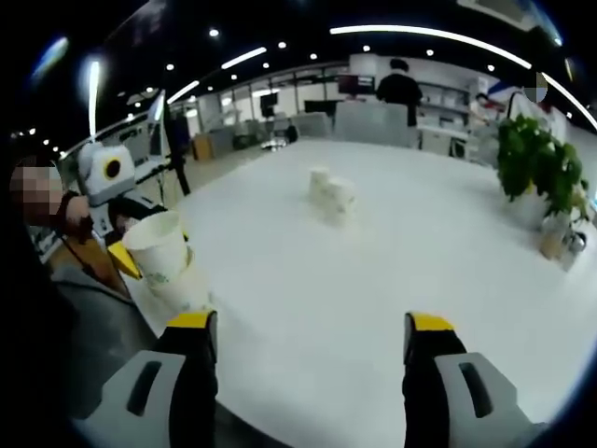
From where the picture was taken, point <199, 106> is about 4.435 meters away.
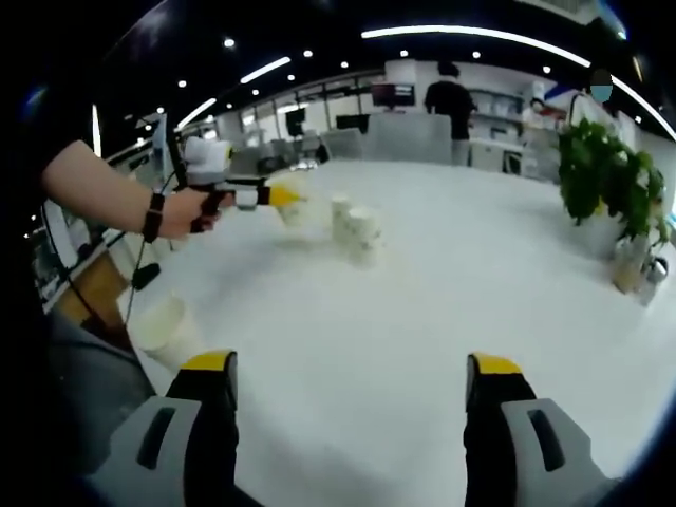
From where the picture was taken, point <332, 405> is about 0.179 meters away.
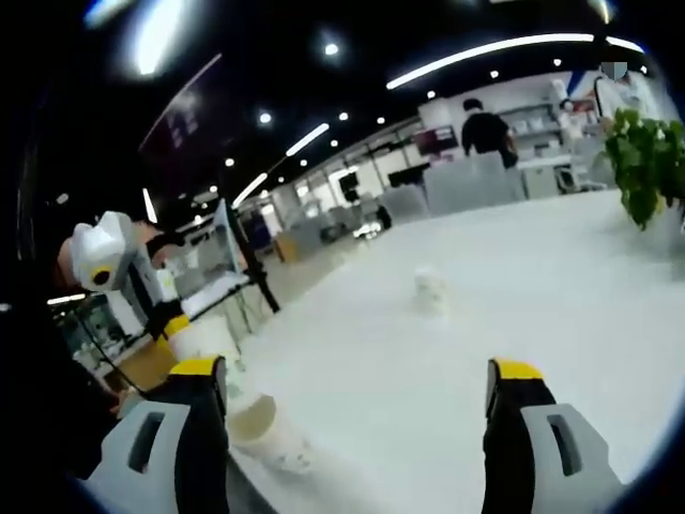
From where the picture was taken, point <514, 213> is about 0.717 meters away.
